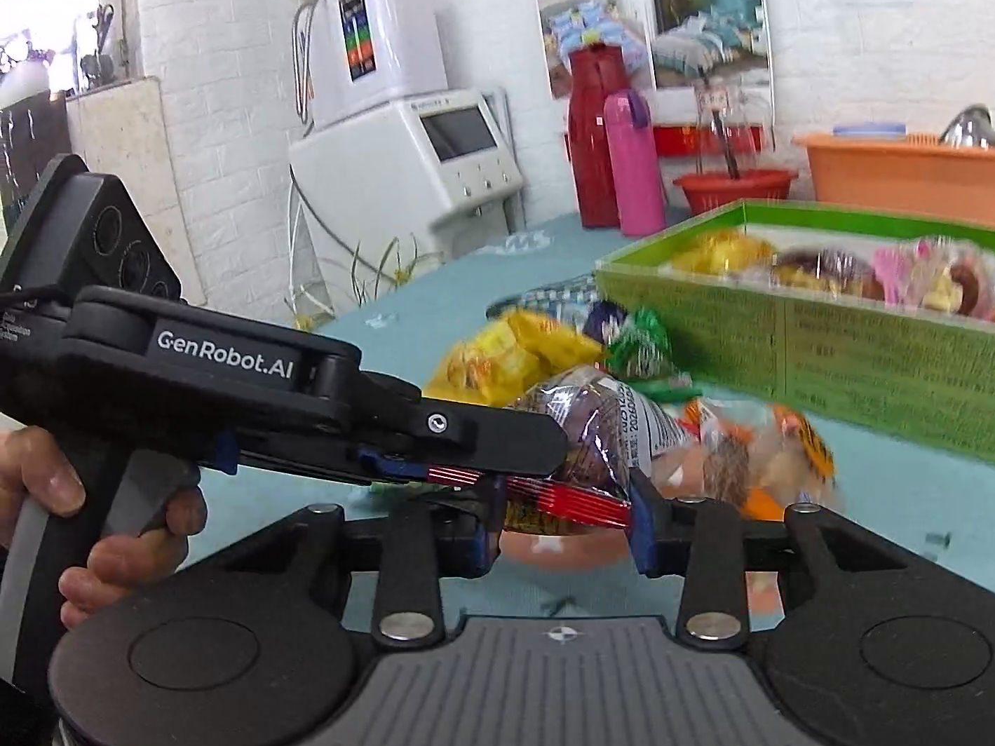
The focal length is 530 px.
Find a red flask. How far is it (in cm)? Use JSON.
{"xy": [597, 66], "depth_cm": 68.2}
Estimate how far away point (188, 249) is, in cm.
85.3
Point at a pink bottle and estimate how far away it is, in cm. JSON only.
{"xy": [637, 174], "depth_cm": 64.2}
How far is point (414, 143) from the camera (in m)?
0.774
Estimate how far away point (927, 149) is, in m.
0.391
